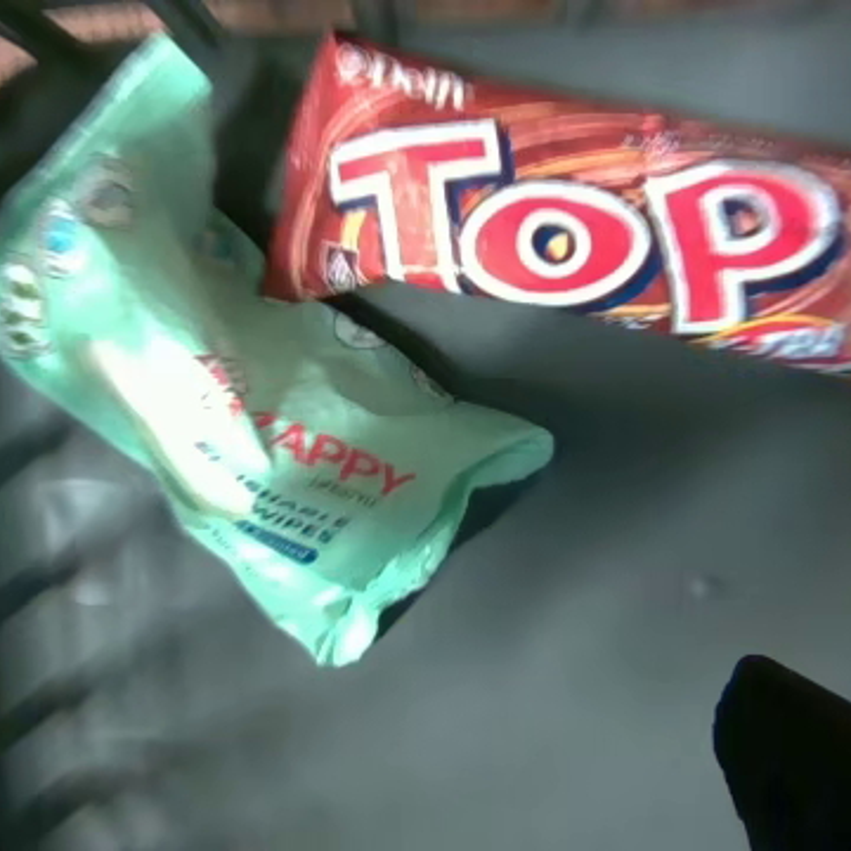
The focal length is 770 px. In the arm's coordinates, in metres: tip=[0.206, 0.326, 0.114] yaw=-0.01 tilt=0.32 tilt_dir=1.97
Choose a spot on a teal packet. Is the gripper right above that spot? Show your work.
Teal packet: pixel (317, 457)
Spot straight below the gripper: (372, 581)
Gap right in the picture ≈ -0.011 m
Gap up in the picture ≈ 0.021 m
Picture right, in the arm's axes = (cos(yaw), sin(yaw)) = (cos(-0.01), sin(-0.01)) = (1.000, -0.010)
Picture up, in the arm's axes = (-sin(yaw), cos(yaw)) = (0.010, 1.000)
Move = gap right × picture right + gap up × picture up = -0.011 × (1.000, -0.010) + 0.021 × (0.010, 1.000) = (-0.011, 0.021) m
Goal = tip + move = (0.206, 0.326) + (-0.011, 0.021) = (0.195, 0.347) m
Length of the move = √((-0.011)² + 0.021²) = 0.024 m
Lined up (within 0.02 m)? 0.024 ≥ 0.02, so no
